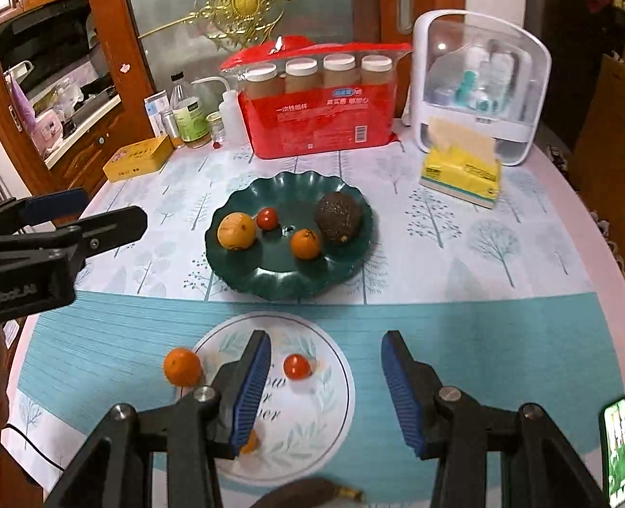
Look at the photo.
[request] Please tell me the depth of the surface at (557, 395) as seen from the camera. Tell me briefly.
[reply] Around 22.6 cm.
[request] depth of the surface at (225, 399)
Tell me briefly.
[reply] Depth: 7.7 cm.
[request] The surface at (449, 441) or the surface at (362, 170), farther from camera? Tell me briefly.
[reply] The farther one is the surface at (362, 170).
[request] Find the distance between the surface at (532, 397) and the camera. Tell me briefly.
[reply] Somewhere near 23.6 cm.
